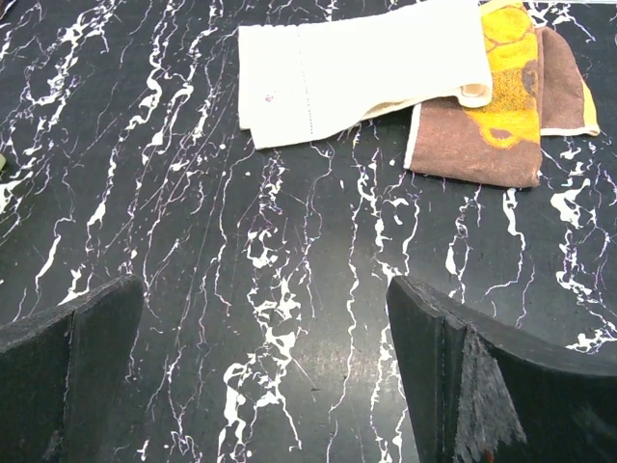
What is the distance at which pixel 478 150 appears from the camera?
419 millimetres

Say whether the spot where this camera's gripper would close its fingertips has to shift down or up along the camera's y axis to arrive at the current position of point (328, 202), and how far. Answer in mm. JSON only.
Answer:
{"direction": "up", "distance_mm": 49}

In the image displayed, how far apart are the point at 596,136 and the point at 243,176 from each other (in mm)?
374

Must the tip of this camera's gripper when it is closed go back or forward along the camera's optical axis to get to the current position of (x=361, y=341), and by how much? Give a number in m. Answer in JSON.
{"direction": "forward", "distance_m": 0.228}

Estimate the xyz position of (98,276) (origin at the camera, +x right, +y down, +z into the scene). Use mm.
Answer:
(-214, 46, 413)

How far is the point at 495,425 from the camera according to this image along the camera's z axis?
7.9cm

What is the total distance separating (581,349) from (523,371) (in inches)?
14.32

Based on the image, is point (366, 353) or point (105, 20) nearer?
point (366, 353)

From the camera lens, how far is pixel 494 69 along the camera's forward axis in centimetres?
46.1

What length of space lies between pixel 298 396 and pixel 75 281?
0.828 feet

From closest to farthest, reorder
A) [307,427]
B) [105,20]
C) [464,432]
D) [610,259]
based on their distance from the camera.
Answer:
[464,432]
[307,427]
[610,259]
[105,20]

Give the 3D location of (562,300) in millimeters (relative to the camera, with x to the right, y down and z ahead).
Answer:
(227, 62, 383)

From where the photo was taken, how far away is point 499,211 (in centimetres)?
42.2

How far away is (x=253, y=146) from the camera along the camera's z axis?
469mm

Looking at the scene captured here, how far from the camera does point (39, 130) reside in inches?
19.50

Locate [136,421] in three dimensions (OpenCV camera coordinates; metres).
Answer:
(-0.151, 0.166, 0.356)

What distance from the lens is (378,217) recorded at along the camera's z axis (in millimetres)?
426

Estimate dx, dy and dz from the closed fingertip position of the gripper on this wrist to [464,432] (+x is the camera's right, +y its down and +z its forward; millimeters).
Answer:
(50, 25, -57)

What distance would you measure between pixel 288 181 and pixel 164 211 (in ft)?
0.449

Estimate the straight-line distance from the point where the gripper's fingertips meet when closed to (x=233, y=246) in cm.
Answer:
27.8

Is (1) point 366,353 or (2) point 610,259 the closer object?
(1) point 366,353

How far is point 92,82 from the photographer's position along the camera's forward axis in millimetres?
523

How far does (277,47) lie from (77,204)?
0.299 m

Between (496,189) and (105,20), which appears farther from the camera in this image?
(105,20)

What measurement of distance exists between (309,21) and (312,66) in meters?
0.093

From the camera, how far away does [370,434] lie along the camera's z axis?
0.345 meters

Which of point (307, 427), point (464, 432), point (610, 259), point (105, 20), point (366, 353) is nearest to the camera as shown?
point (464, 432)
